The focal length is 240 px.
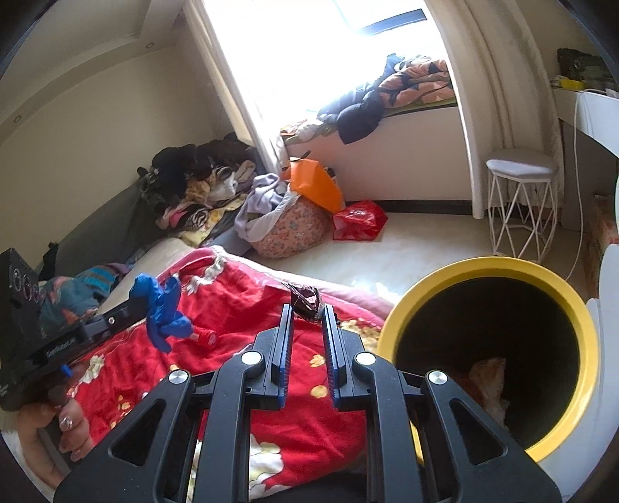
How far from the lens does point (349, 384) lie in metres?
0.07

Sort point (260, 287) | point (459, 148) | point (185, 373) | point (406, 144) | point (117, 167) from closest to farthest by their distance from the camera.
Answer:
point (185, 373), point (260, 287), point (459, 148), point (406, 144), point (117, 167)

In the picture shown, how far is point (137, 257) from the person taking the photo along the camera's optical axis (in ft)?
5.31

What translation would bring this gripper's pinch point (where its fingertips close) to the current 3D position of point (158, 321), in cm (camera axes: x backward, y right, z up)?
(-2.5, -11.9, -1.6)

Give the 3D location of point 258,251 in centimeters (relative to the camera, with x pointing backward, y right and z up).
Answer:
(-168.8, -35.9, 2.1)

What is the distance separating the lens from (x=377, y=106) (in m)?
1.11

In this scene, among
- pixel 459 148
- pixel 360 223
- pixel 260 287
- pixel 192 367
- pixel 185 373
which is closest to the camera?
pixel 185 373

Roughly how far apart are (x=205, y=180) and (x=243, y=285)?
1474 mm

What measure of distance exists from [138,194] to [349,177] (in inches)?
74.62

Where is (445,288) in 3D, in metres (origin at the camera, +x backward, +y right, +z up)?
(-0.272, 0.181, -0.045)

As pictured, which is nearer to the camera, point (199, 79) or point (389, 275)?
point (389, 275)

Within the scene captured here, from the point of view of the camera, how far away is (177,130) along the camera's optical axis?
6.805ft

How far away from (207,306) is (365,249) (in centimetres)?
107.6

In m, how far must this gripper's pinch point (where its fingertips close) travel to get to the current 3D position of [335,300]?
0.24

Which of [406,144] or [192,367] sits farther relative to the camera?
[406,144]

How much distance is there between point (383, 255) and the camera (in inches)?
49.39

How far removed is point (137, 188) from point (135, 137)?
2.034 ft

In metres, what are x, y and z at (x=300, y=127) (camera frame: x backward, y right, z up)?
(-1.647, -0.063, 0.979)

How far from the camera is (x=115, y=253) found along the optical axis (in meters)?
1.62

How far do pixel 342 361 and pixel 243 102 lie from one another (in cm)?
197.1

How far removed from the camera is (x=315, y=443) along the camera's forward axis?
188 millimetres

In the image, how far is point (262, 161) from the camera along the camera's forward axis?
1.82m

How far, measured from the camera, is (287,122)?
1.86 metres

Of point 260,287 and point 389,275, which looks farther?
point 389,275

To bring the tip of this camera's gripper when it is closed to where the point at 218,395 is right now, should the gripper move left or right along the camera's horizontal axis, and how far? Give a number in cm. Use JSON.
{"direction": "left", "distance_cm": 2.7}

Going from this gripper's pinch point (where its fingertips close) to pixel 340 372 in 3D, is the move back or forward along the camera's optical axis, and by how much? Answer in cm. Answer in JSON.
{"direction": "back", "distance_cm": 5.7}

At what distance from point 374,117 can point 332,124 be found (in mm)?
360
